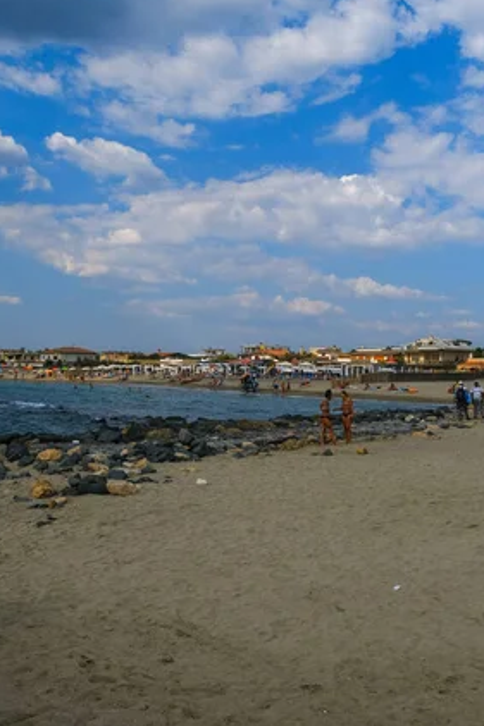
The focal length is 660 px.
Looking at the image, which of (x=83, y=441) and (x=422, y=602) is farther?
(x=83, y=441)

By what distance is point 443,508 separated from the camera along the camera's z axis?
10.1m

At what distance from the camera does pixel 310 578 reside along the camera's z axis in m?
7.11

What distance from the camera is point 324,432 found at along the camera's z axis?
19.5 meters

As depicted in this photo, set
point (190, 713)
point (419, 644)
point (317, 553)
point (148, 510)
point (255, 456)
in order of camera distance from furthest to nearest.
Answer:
1. point (255, 456)
2. point (148, 510)
3. point (317, 553)
4. point (419, 644)
5. point (190, 713)

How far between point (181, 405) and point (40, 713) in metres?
47.3

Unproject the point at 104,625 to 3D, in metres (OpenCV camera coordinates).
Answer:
(-1.22, 2.34, 5.94)

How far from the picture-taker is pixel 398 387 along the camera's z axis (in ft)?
214

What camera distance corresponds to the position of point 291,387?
72924 millimetres

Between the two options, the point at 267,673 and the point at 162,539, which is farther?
the point at 162,539

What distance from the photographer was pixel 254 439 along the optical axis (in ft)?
79.4

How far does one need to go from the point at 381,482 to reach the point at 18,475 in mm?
7855

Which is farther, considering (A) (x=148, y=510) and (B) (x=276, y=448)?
(B) (x=276, y=448)

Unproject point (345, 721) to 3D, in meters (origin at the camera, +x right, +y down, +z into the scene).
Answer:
(0.67, 2.33, 4.25)

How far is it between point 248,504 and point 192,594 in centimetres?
425

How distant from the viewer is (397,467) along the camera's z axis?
1470cm

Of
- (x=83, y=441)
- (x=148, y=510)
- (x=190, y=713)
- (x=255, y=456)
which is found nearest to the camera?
(x=190, y=713)

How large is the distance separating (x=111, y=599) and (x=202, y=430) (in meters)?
21.2

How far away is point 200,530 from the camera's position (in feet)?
30.4

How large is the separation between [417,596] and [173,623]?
2.39 metres

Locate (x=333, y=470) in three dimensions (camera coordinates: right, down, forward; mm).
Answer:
(2017, 2394, 14528)

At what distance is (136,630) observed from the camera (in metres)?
5.81

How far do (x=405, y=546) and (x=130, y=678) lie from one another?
173 inches
